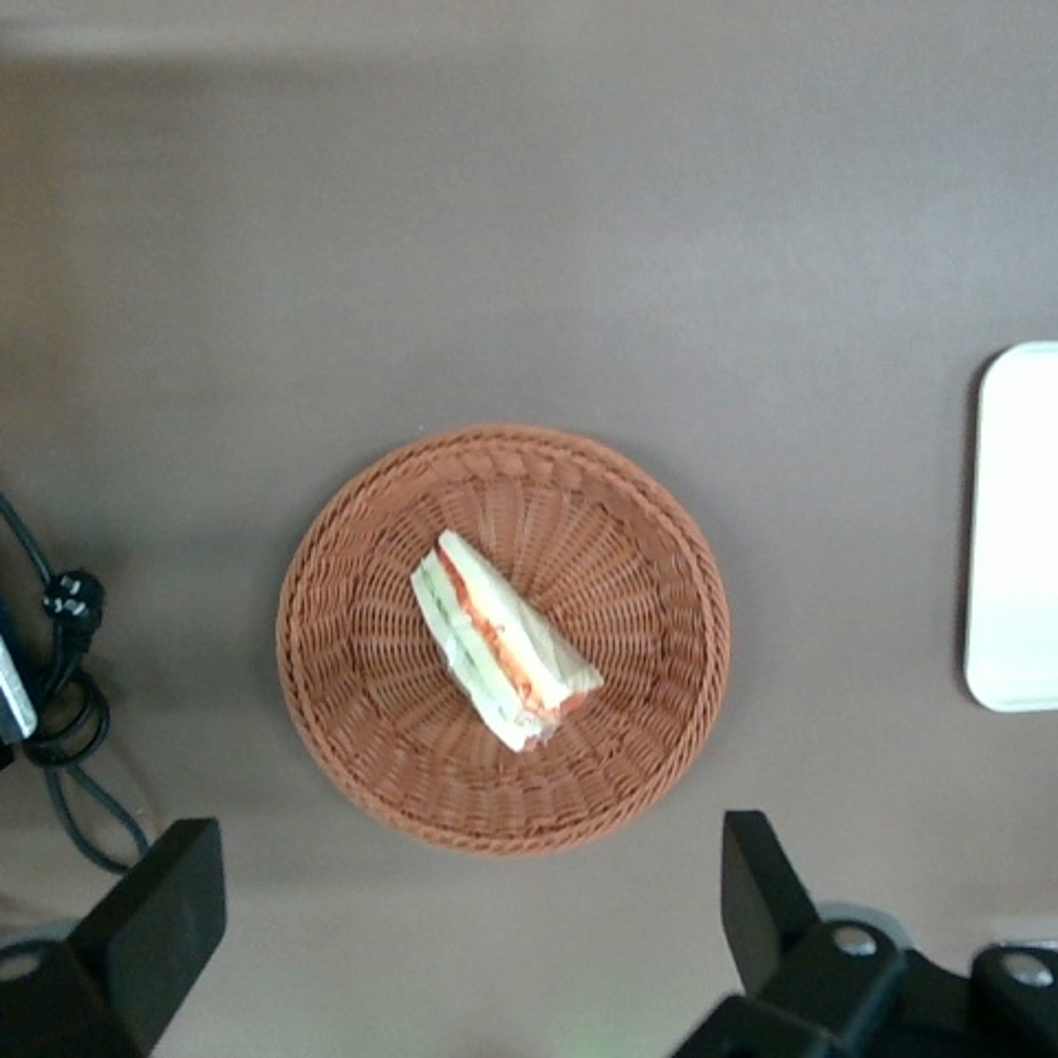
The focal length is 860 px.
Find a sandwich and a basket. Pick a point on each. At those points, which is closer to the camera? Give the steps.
Sandwich: at (501, 646), depth ≈ 50.9 cm
Basket: at (347, 726), depth ≈ 58.1 cm
Depths: 50.9 < 58.1
Answer: sandwich
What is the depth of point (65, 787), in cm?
61.4
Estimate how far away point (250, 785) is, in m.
0.622
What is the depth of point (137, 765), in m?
0.615
